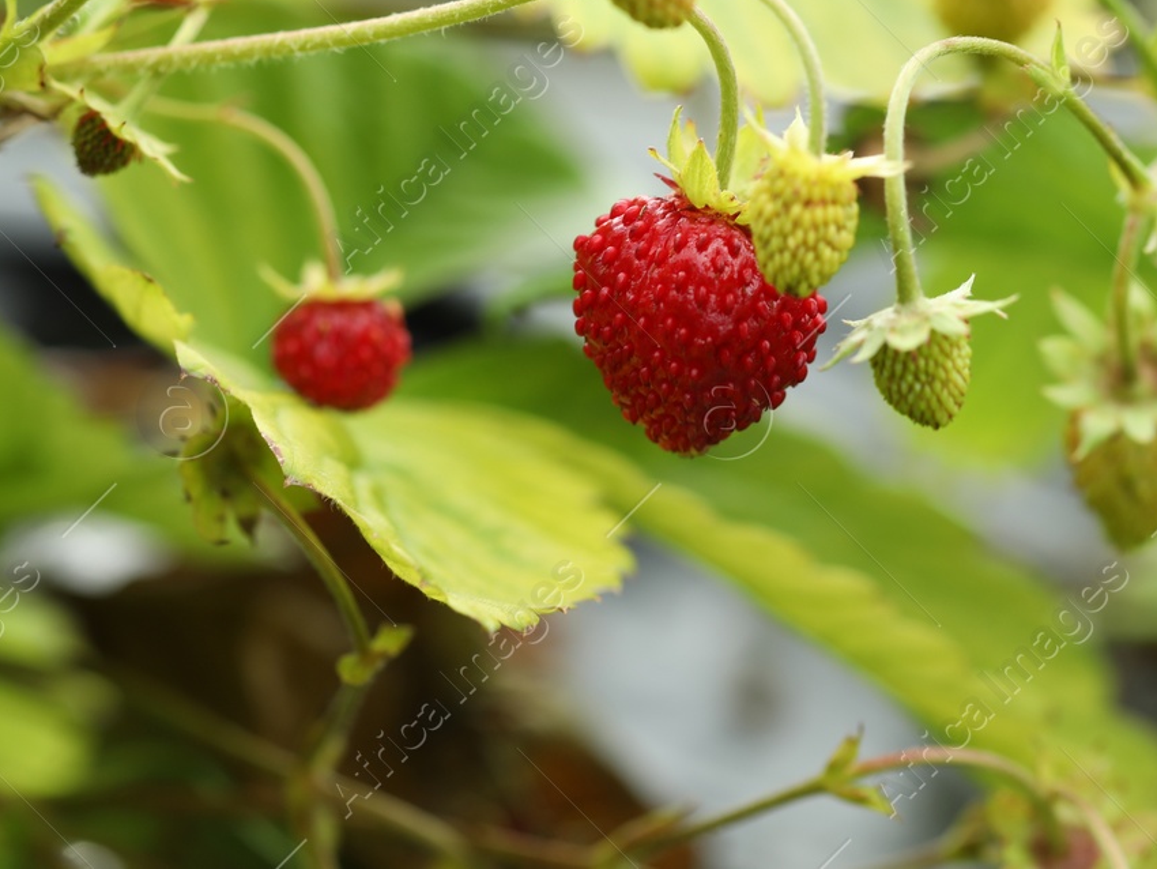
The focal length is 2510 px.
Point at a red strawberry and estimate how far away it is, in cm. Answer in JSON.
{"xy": [689, 323], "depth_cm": 12.2}
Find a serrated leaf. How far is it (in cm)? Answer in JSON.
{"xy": [447, 493], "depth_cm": 14.3}
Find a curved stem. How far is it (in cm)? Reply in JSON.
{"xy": [342, 30], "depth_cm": 12.1}
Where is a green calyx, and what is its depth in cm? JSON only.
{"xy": [1150, 375], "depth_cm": 14.3}
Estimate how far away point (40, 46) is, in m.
0.121
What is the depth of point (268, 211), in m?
0.197
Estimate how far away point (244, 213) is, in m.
0.195
